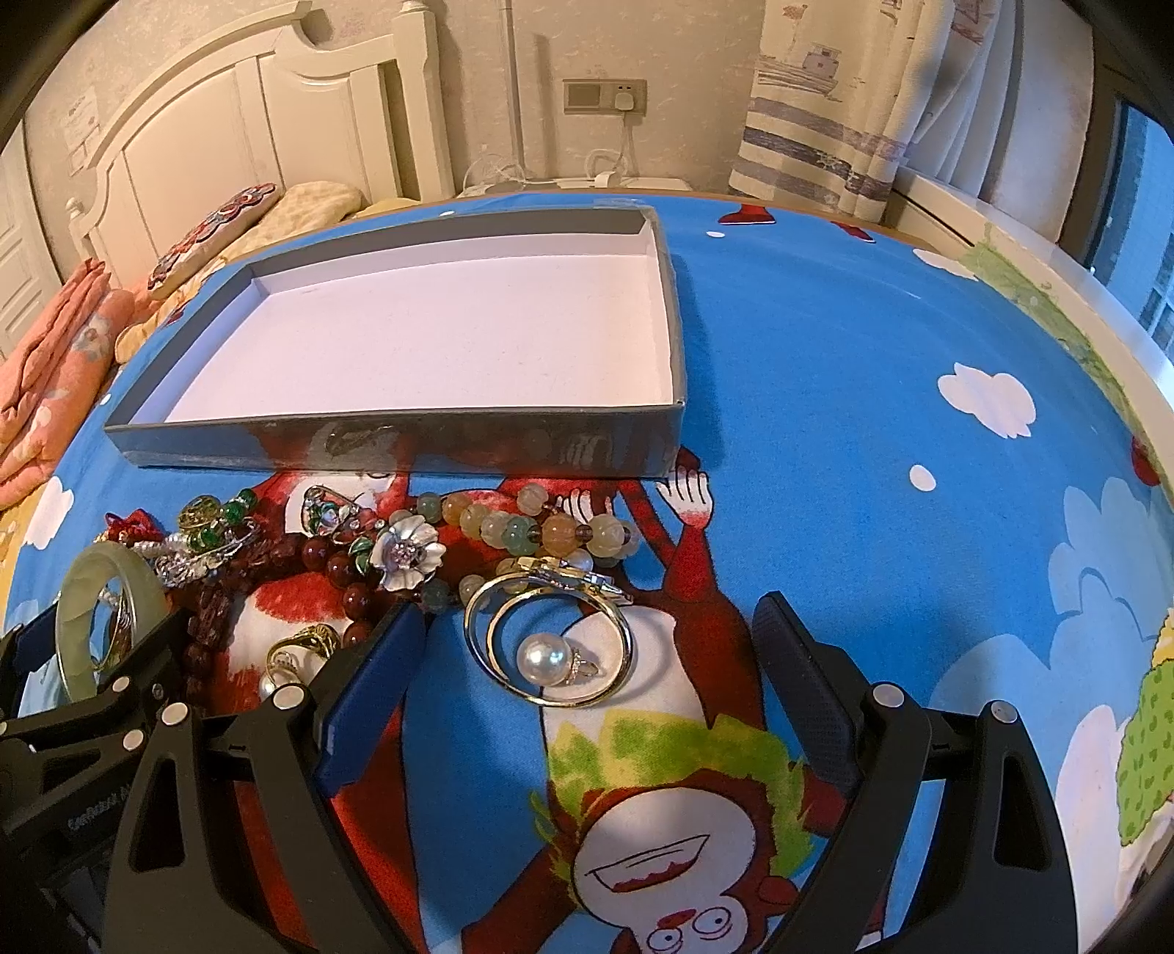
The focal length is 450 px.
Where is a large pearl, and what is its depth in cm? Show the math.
Pixel: (543, 660)
Endpoints: (516, 660), (572, 660)
Span in pixels = 572 − 516 = 56 px
True span ≈ 1.3 cm
Distance = focal length × true span ÷ span in pixels = 450 × 1.3 ÷ 56 = 10.4 cm
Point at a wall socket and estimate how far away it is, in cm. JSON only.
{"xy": [604, 96], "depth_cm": 69.6}
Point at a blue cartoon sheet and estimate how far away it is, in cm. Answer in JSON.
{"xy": [843, 366], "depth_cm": 18.1}
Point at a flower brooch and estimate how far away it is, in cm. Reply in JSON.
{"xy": [408, 551], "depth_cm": 10.8}
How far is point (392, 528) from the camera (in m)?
0.11
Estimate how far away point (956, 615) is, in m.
0.11
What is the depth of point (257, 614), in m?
0.11
